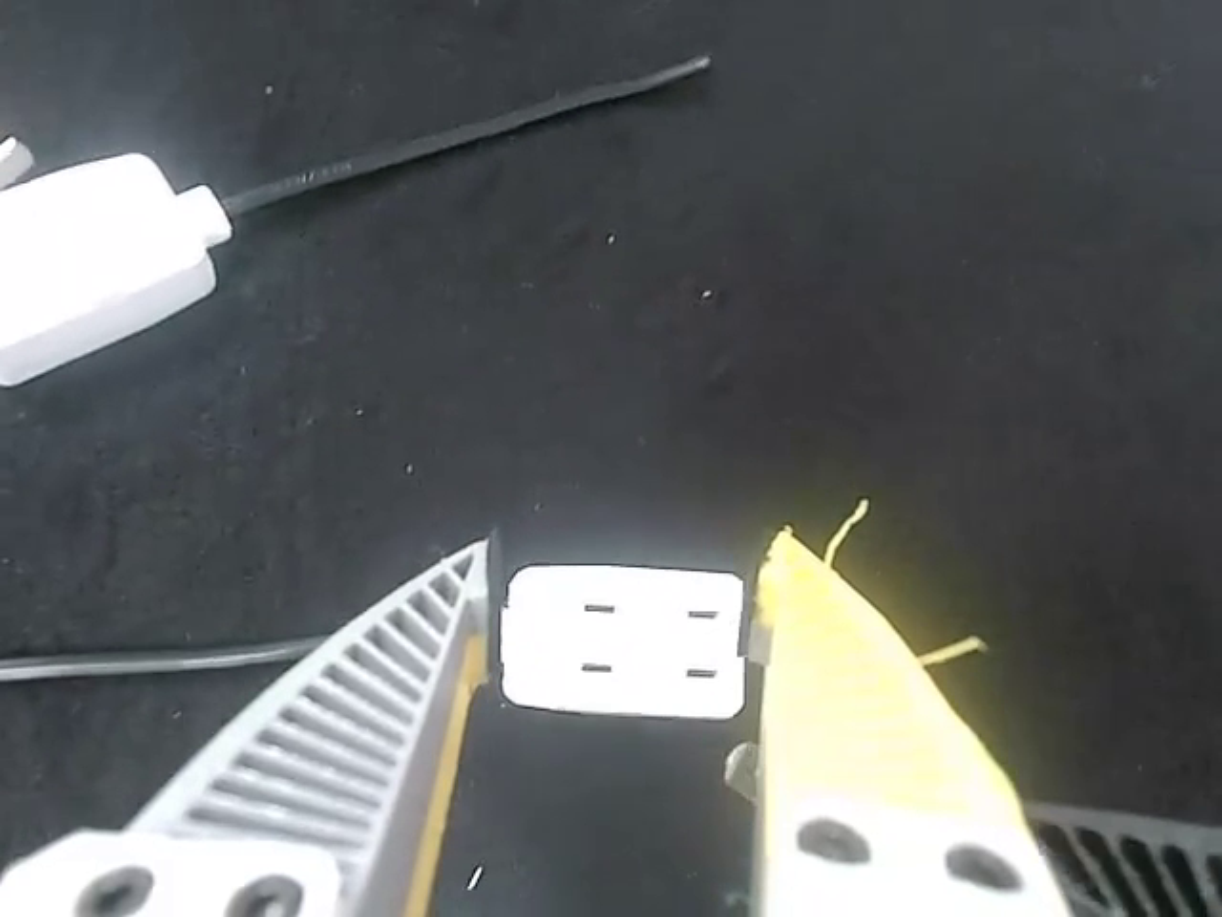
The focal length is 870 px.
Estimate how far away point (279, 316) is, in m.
0.204
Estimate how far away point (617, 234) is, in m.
0.229
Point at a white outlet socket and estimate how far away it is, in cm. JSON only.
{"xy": [621, 644], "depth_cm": 17.9}
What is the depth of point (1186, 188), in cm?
27.5
